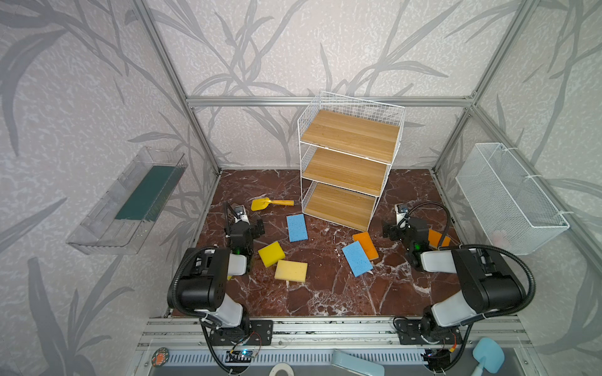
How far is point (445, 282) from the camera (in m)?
0.86
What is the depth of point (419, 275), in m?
0.88
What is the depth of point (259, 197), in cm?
112.2
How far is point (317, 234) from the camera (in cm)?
98.8
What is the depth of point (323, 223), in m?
1.03
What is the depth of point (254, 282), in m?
0.86
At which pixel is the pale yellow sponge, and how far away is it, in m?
(287, 270), 0.876 m
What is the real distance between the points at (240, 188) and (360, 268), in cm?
69.2
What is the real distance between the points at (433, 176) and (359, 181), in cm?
60.6
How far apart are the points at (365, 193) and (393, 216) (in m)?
0.32
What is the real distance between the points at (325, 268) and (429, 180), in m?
0.72
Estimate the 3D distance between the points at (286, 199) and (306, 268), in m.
0.36
